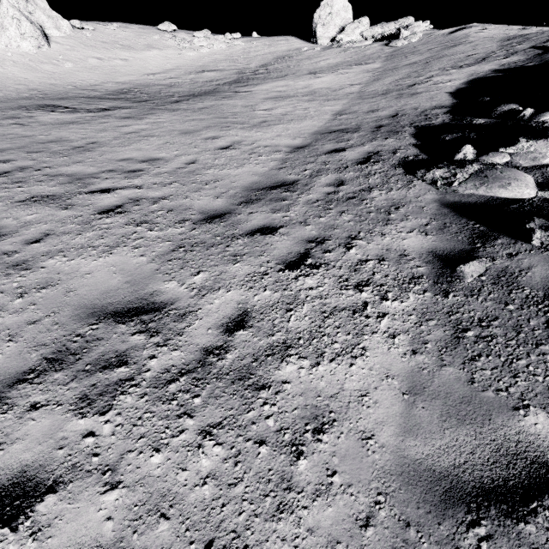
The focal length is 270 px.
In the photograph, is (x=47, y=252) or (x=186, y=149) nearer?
(x=47, y=252)

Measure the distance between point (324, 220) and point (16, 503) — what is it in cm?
486

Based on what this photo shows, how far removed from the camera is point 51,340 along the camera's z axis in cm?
322

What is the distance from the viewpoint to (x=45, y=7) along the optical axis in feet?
68.8

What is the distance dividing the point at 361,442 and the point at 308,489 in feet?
1.98

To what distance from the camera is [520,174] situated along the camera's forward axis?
486 cm

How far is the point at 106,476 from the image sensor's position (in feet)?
7.32

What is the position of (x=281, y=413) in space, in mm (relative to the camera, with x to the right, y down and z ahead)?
(69, 1318, 2611)

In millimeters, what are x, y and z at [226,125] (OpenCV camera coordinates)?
(-1733, -5418, 9992)

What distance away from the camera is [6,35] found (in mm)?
17609

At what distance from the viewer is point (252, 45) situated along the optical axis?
949 inches

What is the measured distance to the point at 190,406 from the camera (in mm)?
2658

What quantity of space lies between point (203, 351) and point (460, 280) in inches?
133

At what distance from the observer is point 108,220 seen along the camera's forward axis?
5.29 m

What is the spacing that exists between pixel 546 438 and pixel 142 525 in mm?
3230

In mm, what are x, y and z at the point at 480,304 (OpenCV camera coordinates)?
(2463, 364, 3277)

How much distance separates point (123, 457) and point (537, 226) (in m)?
5.60

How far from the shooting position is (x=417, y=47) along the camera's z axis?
1581 centimetres

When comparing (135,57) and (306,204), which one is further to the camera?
(135,57)

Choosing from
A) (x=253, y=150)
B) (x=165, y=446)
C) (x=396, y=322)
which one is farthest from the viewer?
(x=253, y=150)

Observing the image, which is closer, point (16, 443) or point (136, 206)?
point (16, 443)

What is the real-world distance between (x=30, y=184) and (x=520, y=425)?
953cm

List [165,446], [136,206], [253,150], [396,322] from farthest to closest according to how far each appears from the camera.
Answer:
[253,150]
[136,206]
[396,322]
[165,446]
